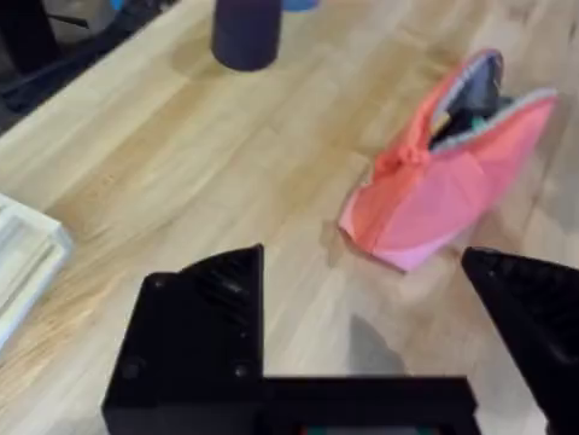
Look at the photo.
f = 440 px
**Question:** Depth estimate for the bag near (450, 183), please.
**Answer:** The depth is 14.3 inches.

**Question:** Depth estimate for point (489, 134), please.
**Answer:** The depth is 15.1 inches.

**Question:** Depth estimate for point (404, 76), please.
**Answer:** The depth is 20.1 inches.

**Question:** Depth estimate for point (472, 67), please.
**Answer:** The depth is 15.8 inches.

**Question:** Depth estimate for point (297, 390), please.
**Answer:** The depth is 4.3 inches.

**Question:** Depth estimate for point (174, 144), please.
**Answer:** The depth is 16.3 inches.

